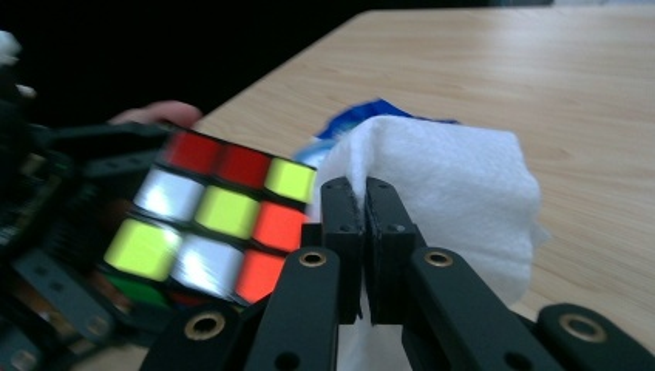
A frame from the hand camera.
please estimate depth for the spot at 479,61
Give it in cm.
The depth is 36.2 cm.
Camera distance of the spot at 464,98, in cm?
The camera is 32.1 cm from the spot at 464,98.
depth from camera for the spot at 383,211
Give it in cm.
Somewhere near 8.1 cm.
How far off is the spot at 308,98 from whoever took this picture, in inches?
I'd estimate 16.9 in.
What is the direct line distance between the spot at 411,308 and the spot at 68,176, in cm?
It comes to 14.8 cm.
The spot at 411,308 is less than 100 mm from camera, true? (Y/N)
Y
